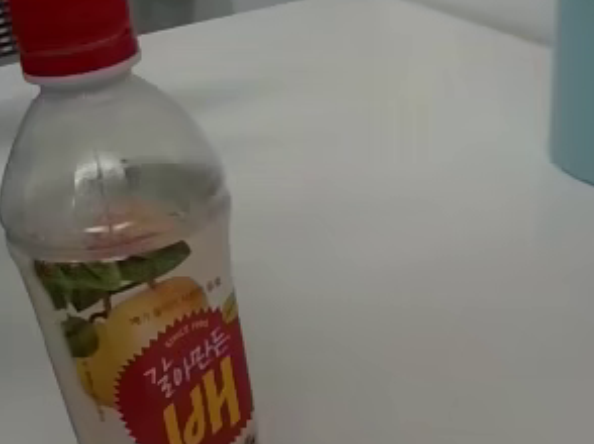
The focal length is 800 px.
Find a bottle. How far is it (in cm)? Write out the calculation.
Pixel: (118, 223)
Edges: (33, 301), (227, 237)
Apparent size = sqrt((227 - 33)^2 + (301 - 237)^2) = 204 px
Actual size: about 5.9 cm
Depth = focal length * actual size / apparent size = 800 * 5.9 / 204 = 23.1 cm
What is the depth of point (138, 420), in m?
0.246
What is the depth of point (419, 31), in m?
0.868
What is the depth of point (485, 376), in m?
0.371
